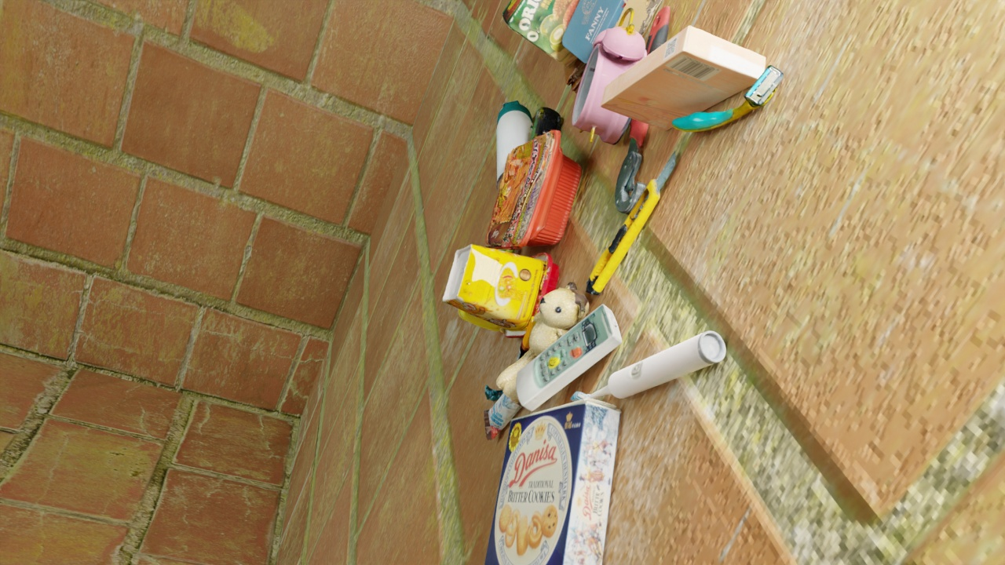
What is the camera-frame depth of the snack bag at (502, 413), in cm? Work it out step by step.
Edges: (516, 402), (487, 438)
True size across the line of sight ≈ 6.1 cm
Size in the image = √((516 - 487)² + (438 - 402)²) = 46 px
Focal length ≈ 720 px
Depth = focal length × true size / size in the image = 720 × 6.1 / 46 = 95.5 cm
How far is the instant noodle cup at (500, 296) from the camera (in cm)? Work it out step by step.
Edges: (454, 257), (556, 288)
True size across the line of sight ≈ 14.3 cm
Size in the image = √((556 - 454)² + (288 - 257)²) = 107 px
Depth = focal length × true size / size in the image = 720 × 14.3 / 107 = 96.2 cm
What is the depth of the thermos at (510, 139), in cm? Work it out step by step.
Edges: (516, 100), (497, 183)
True size across the line of sight ≈ 14.2 cm
Size in the image = √((516 - 497)² + (183 - 100)²) = 85 px
Depth = focal length × true size / size in the image = 720 × 14.2 / 85 = 120.3 cm
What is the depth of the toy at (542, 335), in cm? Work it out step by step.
Edges: (577, 289), (499, 388)
True size across the line of sight ≈ 14.8 cm
Size in the image = √((577 - 499)² + (388 - 289)²) = 126 px
Depth = focal length × true size / size in the image = 720 × 14.8 / 126 = 84.6 cm
